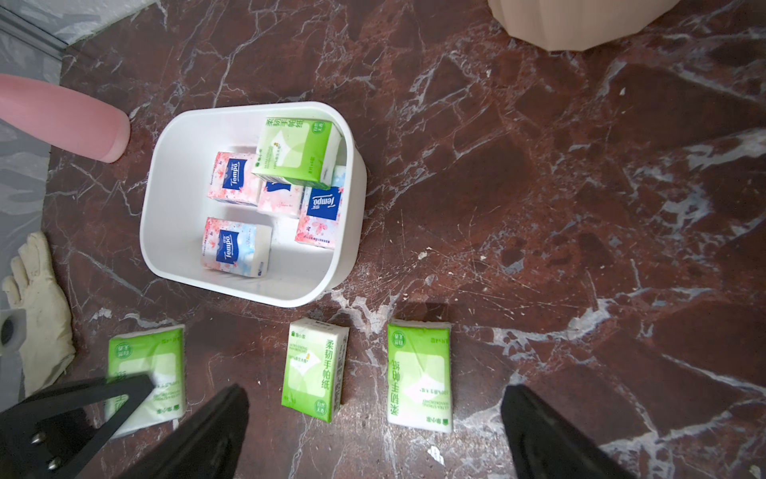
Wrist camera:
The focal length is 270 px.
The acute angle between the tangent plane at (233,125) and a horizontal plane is 82°.
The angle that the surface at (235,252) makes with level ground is 4°.
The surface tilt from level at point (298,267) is 7°.
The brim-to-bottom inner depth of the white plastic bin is 6.3 centimetres.
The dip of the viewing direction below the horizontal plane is 71°.
